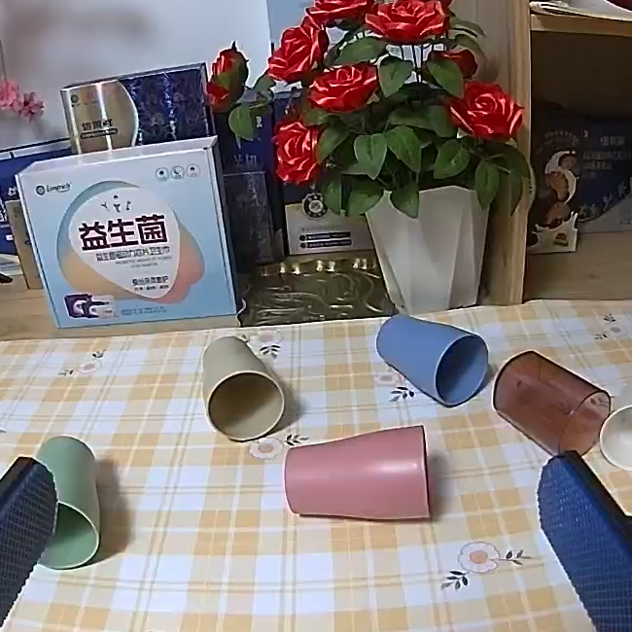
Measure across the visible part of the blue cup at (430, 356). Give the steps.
Actual span: about 6.6 cm
Opposite edges: (413, 384), (450, 326)
Apparent span = sqrt((450 - 413)^2 + (384 - 326)^2) = 69 px
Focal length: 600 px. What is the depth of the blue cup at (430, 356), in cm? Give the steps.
Depth = focal length * actual span / apparent span = 600 * 6.6 / 69 = 57.4 cm
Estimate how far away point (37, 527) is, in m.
0.101
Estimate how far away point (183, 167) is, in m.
0.741
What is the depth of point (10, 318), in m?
0.889
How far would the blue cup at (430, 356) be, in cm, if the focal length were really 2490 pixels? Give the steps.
Depth = focal length * actual span / apparent span = 2490 * 6.6 / 69 = 238.2 cm
